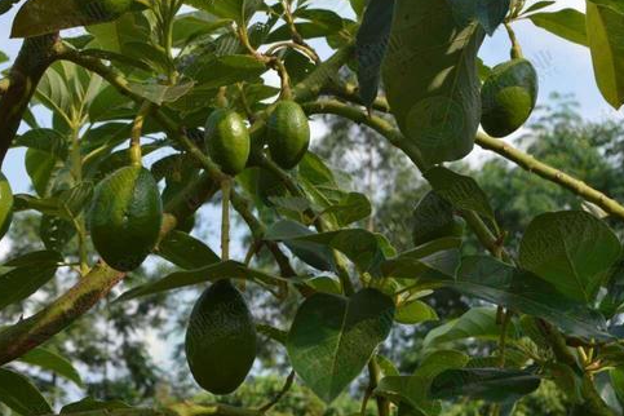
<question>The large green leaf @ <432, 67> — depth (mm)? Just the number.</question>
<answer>1472</answer>
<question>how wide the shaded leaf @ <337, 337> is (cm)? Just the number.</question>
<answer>7.3</answer>
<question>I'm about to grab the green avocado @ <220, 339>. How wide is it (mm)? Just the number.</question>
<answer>63</answer>
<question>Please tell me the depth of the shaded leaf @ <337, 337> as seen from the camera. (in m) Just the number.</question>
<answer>1.404</answer>
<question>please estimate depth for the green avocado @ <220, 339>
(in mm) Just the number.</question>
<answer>1476</answer>
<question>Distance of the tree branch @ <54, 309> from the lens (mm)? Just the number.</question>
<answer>1534</answer>
